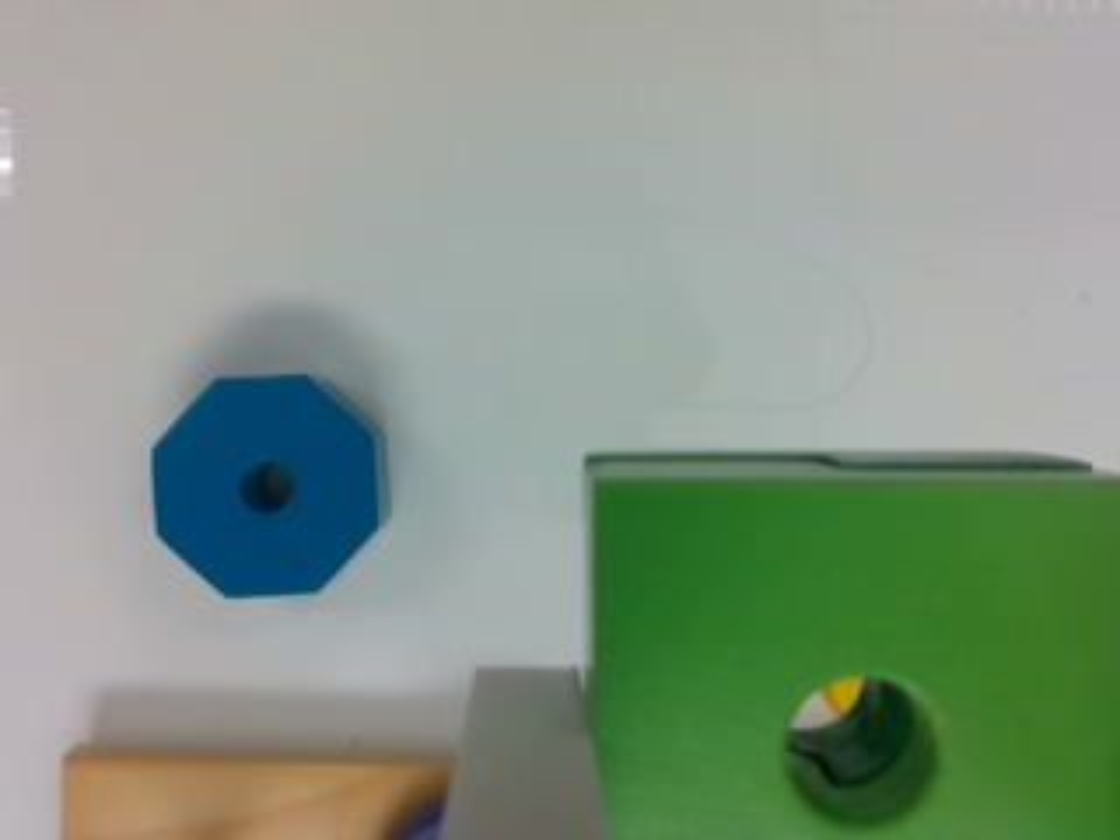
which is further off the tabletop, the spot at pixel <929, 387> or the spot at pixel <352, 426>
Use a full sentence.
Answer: Of the spot at pixel <929, 387> and the spot at pixel <352, 426>, the spot at pixel <352, 426> is higher.
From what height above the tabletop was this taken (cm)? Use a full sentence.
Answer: The lens's height over the tabletop is 36.9cm.
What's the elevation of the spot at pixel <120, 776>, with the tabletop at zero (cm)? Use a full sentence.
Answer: The spot at pixel <120, 776> is 2.0cm above the tabletop.
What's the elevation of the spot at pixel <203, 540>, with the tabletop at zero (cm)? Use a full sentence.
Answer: Measured up from the tabletop, the spot at pixel <203, 540> is at 2.7cm.
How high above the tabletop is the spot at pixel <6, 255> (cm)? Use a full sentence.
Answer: Measured up from the tabletop, the spot at pixel <6, 255> is at 0.0cm.
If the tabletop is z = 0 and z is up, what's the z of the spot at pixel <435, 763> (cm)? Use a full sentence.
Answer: The spot at pixel <435, 763> is 1.9cm above the tabletop.
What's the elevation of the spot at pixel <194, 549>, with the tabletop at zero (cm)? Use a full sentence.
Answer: Relative to the tabletop, the height of the spot at pixel <194, 549> is 2.7cm.
